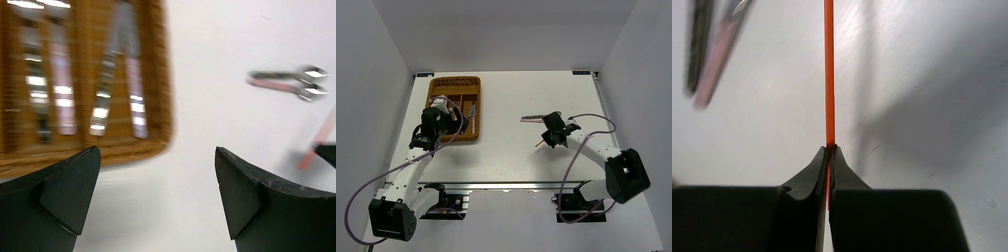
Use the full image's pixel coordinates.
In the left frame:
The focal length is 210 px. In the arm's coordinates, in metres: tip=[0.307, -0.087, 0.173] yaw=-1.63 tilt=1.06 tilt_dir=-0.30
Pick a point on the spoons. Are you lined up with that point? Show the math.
Spoons: at (284, 76)
Where the gripper would land if it went straight down: (126, 152)
Gap right in the image ≈ 0.360 m
Gap up in the image ≈ 0.170 m
Image right, in the arm's axes = (cos(yaw), sin(yaw)) = (cos(-1.63), sin(-1.63)) = (-0.059, -0.998)
Image up, in the arm's axes = (-sin(yaw), cos(yaw)) = (0.998, -0.059)
Move = gap right × image right + gap up × image up = 0.360 × (-0.059, -0.998) + 0.170 × (0.998, -0.059) = (0.148, -0.369) m
New position = tip + move = (0.307, -0.087) + (0.148, -0.369) = (0.455, -0.456) m
Length of the move = √(0.148² + (-0.369)²) = 0.398 m
Lined up (within 0.02 m)? 0.398 ≥ 0.02, so no
